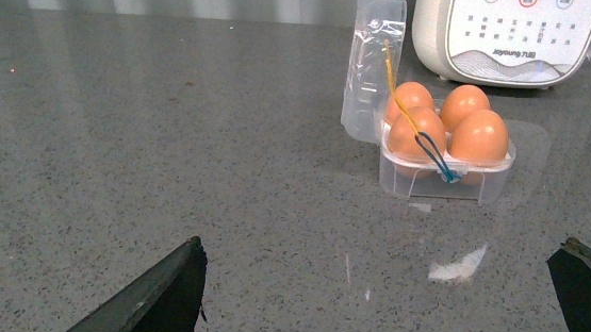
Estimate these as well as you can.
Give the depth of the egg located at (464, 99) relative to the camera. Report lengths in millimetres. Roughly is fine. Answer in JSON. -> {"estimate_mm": 336}
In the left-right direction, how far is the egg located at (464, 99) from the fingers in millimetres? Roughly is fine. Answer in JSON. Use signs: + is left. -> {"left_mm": -90}
